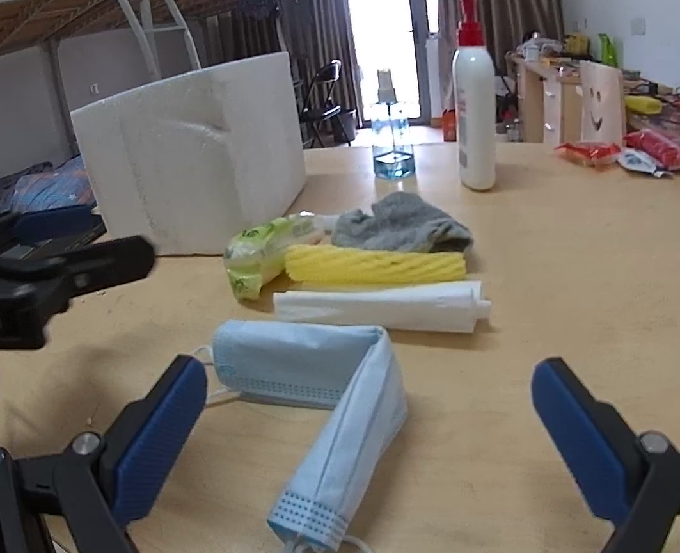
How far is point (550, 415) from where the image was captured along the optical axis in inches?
3.60

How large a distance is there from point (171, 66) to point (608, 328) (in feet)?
12.26

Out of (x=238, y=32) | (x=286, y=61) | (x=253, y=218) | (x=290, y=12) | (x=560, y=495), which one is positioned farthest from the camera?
(x=238, y=32)

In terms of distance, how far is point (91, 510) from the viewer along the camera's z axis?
0.05 metres

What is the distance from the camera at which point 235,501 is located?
0.15 m

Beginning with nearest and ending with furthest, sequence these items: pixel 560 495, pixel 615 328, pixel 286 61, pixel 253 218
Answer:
pixel 560 495 → pixel 615 328 → pixel 253 218 → pixel 286 61

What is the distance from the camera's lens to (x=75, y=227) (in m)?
0.21

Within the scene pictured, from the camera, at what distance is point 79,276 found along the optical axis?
0.12 m

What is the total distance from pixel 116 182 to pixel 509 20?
3534 millimetres

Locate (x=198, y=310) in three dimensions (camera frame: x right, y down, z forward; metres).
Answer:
(-0.103, 0.026, 0.274)

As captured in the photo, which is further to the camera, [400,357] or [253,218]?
[253,218]

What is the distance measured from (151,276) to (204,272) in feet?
0.19

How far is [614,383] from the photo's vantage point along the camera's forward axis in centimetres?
15.9

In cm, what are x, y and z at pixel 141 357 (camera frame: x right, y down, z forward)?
(-13.4, 5.6, 23.6)

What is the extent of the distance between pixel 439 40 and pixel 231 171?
346.9 cm

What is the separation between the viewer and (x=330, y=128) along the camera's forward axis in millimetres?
3214

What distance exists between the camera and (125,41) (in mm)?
2375

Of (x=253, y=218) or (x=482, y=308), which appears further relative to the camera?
(x=253, y=218)

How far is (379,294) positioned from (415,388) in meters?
0.05

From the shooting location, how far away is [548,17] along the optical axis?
245.6 centimetres

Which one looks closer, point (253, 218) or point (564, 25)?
point (253, 218)

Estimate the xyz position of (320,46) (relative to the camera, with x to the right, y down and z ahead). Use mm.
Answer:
(-214, -2155, 3246)

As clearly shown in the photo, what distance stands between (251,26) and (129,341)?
4.01m
